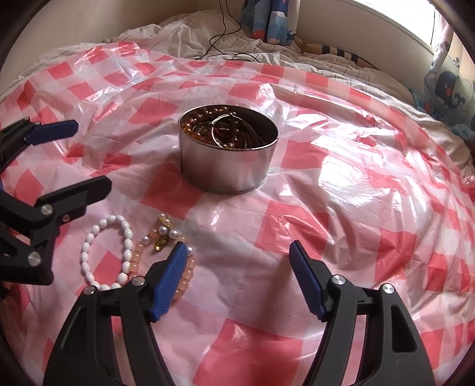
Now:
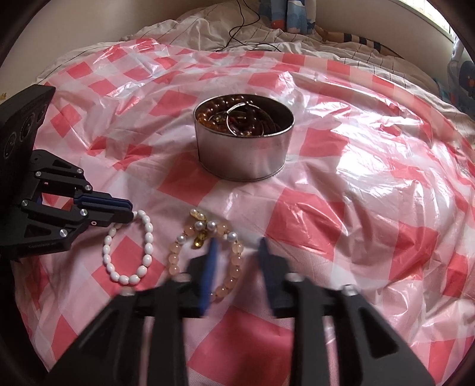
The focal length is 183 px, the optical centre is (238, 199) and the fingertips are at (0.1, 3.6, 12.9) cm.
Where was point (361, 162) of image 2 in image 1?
[341, 173]
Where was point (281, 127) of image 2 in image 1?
[265, 140]
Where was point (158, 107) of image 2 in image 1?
[137, 115]
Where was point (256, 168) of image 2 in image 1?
[241, 180]
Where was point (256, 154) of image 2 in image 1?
[241, 167]
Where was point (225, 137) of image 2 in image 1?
[211, 148]
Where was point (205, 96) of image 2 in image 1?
[187, 105]
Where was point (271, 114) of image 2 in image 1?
[254, 127]
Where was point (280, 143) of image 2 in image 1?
[265, 156]
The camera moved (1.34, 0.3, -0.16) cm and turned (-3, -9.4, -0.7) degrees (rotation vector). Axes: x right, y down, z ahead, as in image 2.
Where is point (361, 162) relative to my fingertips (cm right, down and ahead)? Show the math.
Match in image 1: (341, 173)
Lens distortion: too large to triangulate
Depth ≈ 15.8 cm
Right of the camera ≈ 13.0 cm
Down from the camera ≈ -3.9 cm
From the fingertips = (right, down, depth) - fingertips = (13.0, -3.9, 15.8) - (0.1, 3.6, 12.9) = (12.9, -7.5, 2.9) cm
Between the fingers? no
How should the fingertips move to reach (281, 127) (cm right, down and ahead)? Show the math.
Match in image 1: (265, 140)
Lens distortion: too large to triangulate
Depth ≈ 18.0 cm
Right of the camera ≈ 4.6 cm
Down from the camera ≈ -7.6 cm
From the fingertips = (right, down, depth) - fingertips = (4.6, -7.6, 18.0) - (0.1, 3.6, 12.9) = (4.5, -11.2, 5.1) cm
Between the fingers? no
